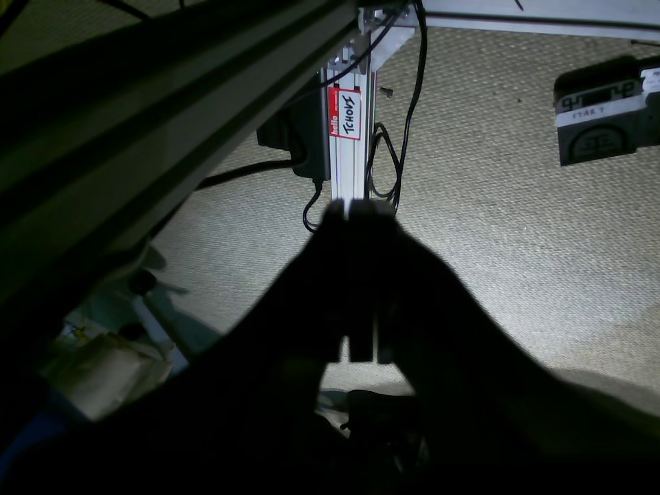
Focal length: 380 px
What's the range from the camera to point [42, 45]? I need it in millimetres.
814
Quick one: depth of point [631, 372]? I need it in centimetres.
77.3
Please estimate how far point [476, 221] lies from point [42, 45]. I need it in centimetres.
92.9
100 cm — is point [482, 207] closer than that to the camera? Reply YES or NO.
YES
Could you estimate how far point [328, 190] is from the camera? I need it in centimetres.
73.5
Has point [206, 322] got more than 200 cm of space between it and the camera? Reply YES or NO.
NO
